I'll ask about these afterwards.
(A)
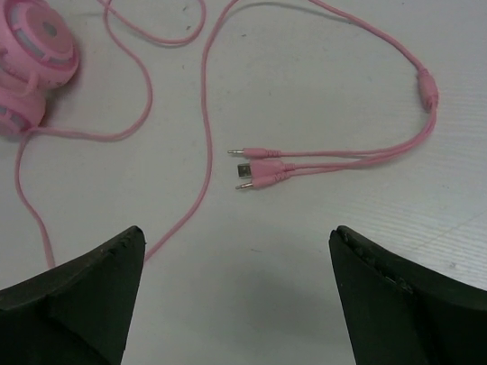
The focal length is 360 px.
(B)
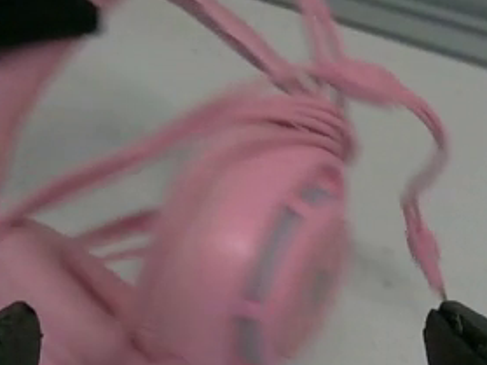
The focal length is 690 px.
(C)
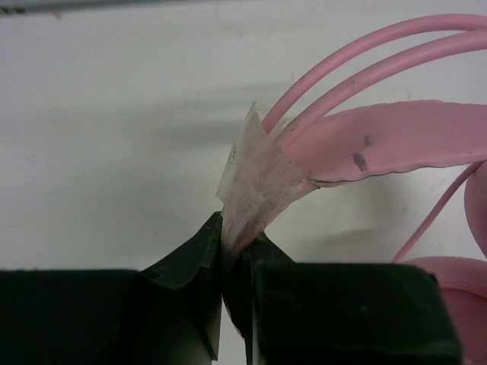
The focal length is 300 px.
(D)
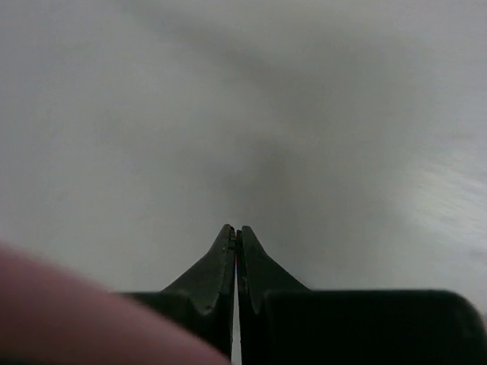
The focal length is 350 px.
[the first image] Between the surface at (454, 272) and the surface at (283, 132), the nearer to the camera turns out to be the surface at (454, 272).
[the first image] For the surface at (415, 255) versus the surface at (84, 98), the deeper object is the surface at (84, 98).
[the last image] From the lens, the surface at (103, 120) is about 0.201 meters away.
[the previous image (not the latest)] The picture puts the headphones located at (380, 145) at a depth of 0.102 meters.
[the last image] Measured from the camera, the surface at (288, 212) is 0.169 meters away.
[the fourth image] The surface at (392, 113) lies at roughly 0.148 meters from the camera.
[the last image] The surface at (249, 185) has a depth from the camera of 0.174 meters.
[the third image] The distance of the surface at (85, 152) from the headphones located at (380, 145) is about 0.288 meters.
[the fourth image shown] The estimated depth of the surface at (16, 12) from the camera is 0.216 meters.
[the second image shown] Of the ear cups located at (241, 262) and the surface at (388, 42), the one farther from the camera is the surface at (388, 42).
